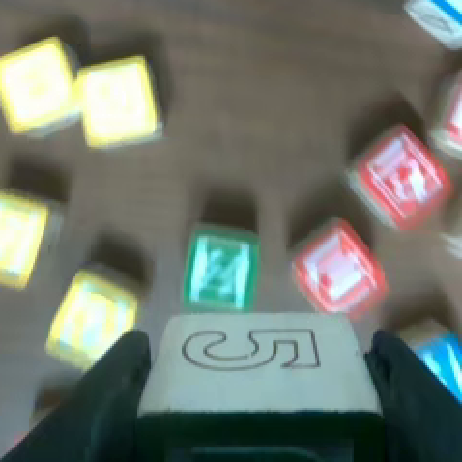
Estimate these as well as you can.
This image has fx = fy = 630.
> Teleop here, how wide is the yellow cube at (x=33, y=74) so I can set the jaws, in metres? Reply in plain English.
The real-world width of the yellow cube at (x=33, y=74) is close to 0.033 m.
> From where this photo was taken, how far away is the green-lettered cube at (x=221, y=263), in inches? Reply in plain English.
The green-lettered cube at (x=221, y=263) sits 10.5 in from the camera.
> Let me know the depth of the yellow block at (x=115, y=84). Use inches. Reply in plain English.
In camera coordinates, the yellow block at (x=115, y=84) has a depth of 10.6 in.
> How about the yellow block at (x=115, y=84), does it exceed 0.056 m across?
No.
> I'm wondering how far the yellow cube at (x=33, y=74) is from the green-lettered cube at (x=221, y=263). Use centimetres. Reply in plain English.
The segment joining the green-lettered cube at (x=221, y=263) and the yellow cube at (x=33, y=74) has a length of 11.4 cm.
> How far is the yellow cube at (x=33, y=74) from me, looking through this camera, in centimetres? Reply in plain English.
The yellow cube at (x=33, y=74) lies at roughly 26.9 cm from the camera.
